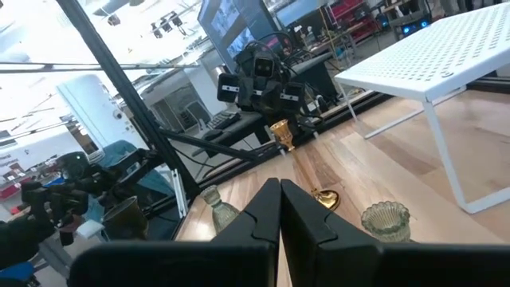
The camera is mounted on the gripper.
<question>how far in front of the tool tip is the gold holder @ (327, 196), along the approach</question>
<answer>About 29.4 centimetres.</answer>
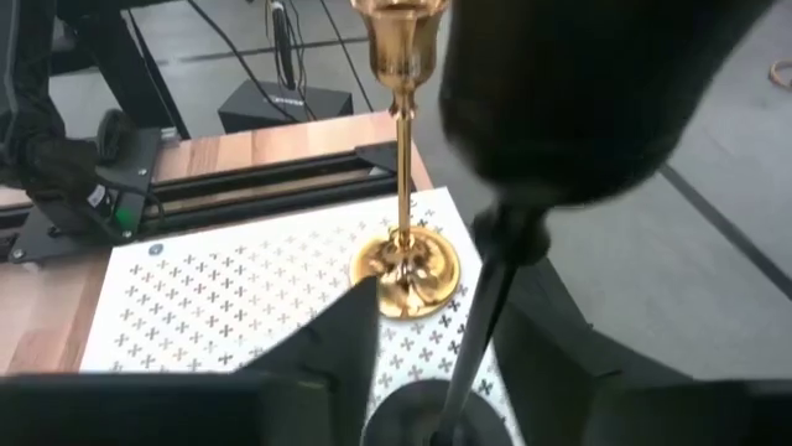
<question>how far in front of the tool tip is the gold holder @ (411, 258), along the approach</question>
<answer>About 11.5 centimetres.</answer>
